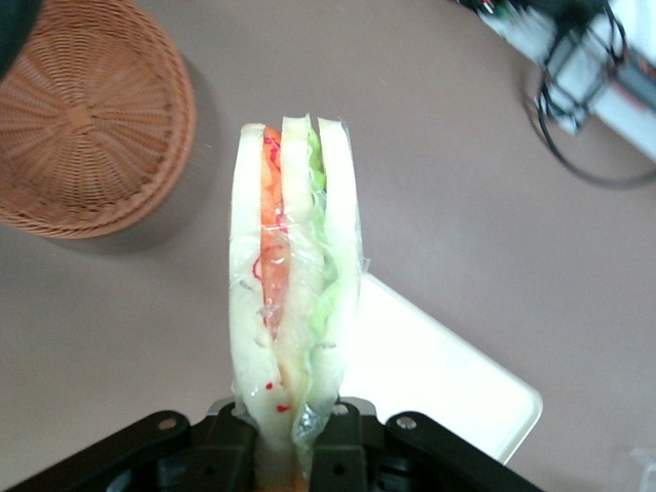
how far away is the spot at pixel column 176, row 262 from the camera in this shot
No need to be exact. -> 534 millimetres
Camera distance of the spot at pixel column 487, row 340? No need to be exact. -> 593 millimetres
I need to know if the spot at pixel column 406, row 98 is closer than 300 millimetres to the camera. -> No
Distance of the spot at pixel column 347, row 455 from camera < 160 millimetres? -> Yes
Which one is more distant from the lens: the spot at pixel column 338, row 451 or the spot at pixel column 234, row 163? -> The spot at pixel column 234, row 163
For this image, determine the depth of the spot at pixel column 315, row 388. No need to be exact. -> 106 millimetres
